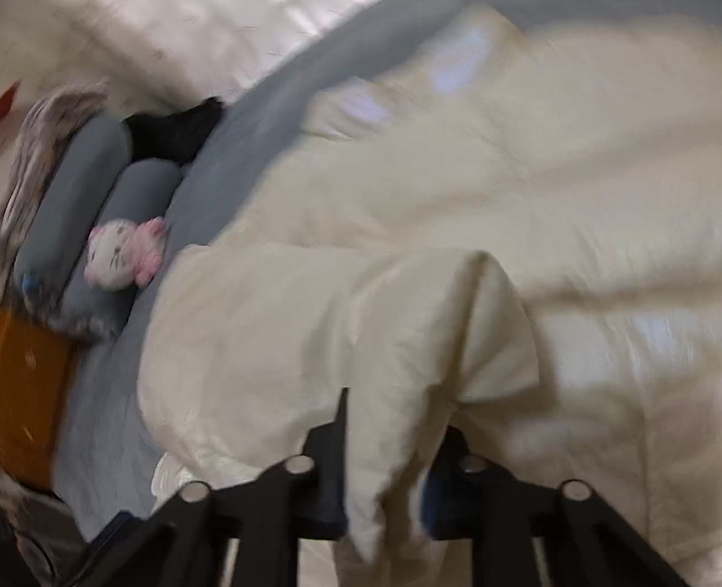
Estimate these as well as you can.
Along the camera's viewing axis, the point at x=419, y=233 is 186mm out.
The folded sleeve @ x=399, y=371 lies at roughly 82mm from the camera.
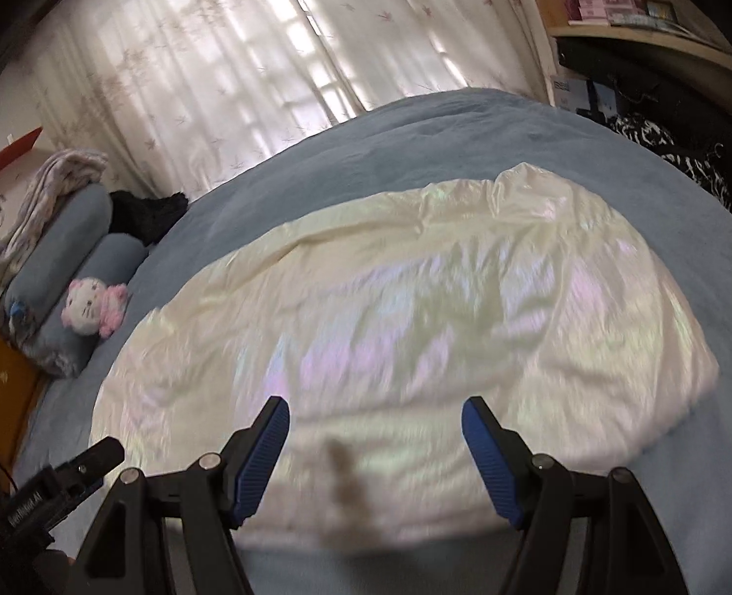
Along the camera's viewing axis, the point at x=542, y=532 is 42mm out.
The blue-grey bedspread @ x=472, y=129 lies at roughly 551mm from the camera.
